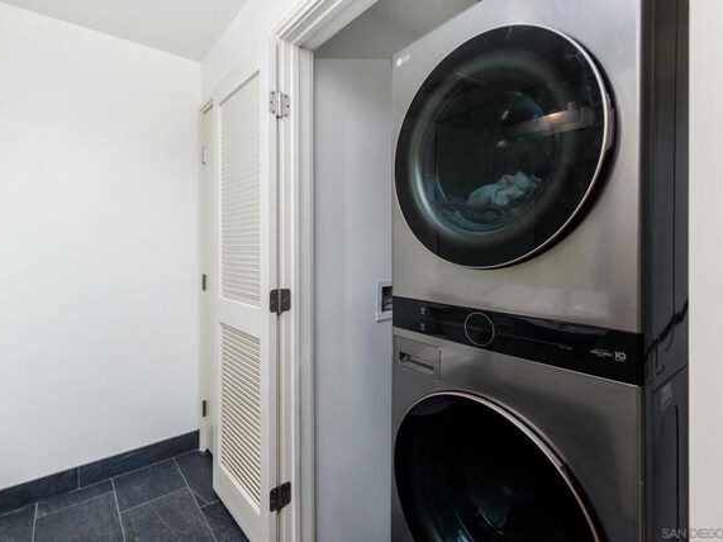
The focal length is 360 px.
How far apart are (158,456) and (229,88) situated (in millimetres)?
2126

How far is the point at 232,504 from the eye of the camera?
169 centimetres

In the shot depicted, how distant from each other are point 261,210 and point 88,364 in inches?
56.7

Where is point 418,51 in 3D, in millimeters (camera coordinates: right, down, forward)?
(146, -567, 934)

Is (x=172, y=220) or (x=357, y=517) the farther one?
(x=172, y=220)

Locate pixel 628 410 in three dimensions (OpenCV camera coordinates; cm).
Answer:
(43, 23, 60)

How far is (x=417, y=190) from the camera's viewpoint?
93cm

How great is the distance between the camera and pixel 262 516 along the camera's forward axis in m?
1.42

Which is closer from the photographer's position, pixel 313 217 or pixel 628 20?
pixel 628 20

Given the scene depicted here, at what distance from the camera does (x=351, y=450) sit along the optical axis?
1.56 meters

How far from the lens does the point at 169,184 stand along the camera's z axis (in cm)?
216

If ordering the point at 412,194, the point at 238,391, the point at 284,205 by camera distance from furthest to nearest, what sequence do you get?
the point at 238,391, the point at 284,205, the point at 412,194

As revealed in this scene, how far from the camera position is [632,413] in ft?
1.95

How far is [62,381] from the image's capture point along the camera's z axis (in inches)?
73.8

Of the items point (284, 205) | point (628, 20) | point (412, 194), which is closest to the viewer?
point (628, 20)

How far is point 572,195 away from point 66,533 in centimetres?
237

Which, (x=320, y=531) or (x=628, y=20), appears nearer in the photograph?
(x=628, y=20)

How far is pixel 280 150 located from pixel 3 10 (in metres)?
1.61

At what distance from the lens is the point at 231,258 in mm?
1700

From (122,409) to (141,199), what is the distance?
4.02 ft

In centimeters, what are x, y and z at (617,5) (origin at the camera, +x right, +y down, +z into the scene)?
(41, -43, 59)

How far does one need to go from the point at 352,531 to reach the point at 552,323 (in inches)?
55.2

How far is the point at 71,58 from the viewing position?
1839 mm
